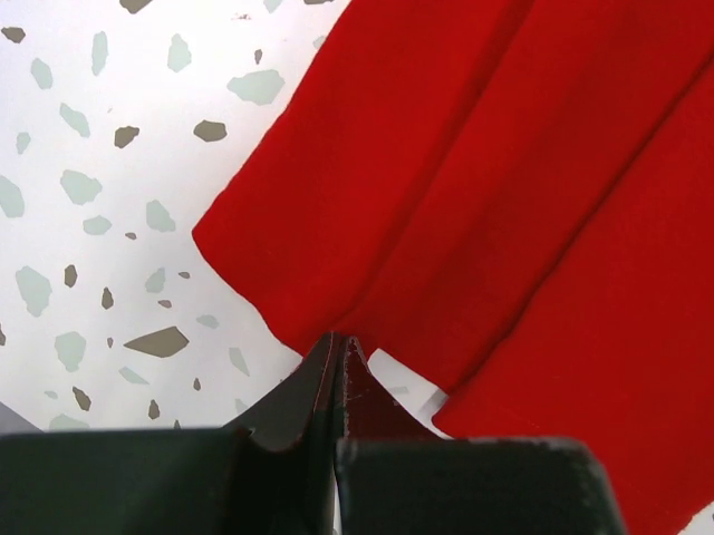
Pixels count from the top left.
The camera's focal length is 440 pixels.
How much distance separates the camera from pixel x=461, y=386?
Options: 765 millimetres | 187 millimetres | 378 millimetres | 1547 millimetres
187 millimetres
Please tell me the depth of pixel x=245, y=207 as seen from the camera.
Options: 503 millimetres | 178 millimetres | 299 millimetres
178 millimetres
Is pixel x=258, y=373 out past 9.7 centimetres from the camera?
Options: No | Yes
Yes
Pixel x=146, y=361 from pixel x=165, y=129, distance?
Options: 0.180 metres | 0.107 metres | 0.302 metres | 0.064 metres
0.107 metres
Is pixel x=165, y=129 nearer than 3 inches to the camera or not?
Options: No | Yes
No
